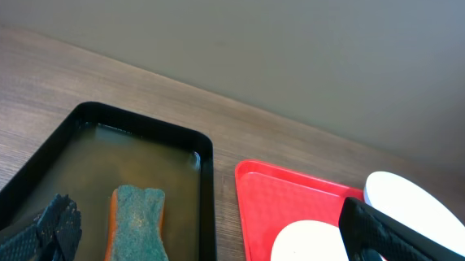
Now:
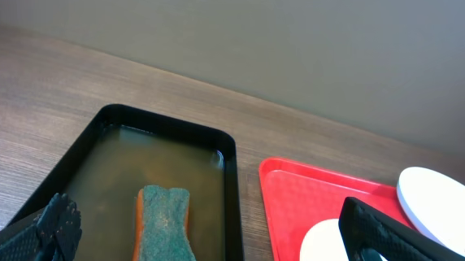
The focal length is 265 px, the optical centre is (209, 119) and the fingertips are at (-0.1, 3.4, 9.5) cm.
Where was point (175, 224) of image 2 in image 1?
[149, 224]
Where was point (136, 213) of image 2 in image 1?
[110, 213]
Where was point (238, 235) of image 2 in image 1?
[212, 236]
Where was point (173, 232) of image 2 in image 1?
[147, 232]
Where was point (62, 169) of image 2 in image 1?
[32, 167]
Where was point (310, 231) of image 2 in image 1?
[281, 232]
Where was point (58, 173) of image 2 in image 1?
[28, 171]
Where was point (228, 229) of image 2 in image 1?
[203, 230]
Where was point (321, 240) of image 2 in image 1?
[293, 241]
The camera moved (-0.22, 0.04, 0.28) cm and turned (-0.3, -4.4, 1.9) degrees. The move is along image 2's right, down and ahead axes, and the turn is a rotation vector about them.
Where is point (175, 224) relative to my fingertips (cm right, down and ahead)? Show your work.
In image 1: (149, 224)
Lens distortion: small
With the camera's turn undone = (149, 224) rotated by (0.3, 4.4, -1.9) degrees = (174, 223)
Shift in x = 174 - 175 = -1 px, too small to triangulate
Depth by eye ~ 24.1 cm
Right of the camera = (x - centre x) * depth / focal length = (175 - 209) * 24.1 / 265 = -3.1 cm
Down from the camera = (y - centre y) * depth / focal length = (224 - 119) * 24.1 / 265 = 9.5 cm
From the fingertips = (right, down, depth) - fingertips = (-3.1, 9.5, 24.1) - (-0.1, 3.4, 9.5) = (-3.0, 6.1, 14.6) cm
Between the fingers? no
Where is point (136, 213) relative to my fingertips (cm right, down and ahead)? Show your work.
In image 1: (110, 213)
Lens distortion: small
With the camera's turn undone = (110, 213) rotated by (0.3, 4.4, -1.9) degrees = (136, 212)
Shift in y = 212 - 213 = -1 px, too small to triangulate
Depth by eye ~ 25.0 cm
Right of the camera ~ -6.8 cm
Down from the camera ~ 9.0 cm
From the fingertips = (right, down, depth) - fingertips = (-6.8, 9.0, 25.0) - (-0.1, 3.4, 9.5) = (-6.7, 5.6, 15.5) cm
Between the fingers? no
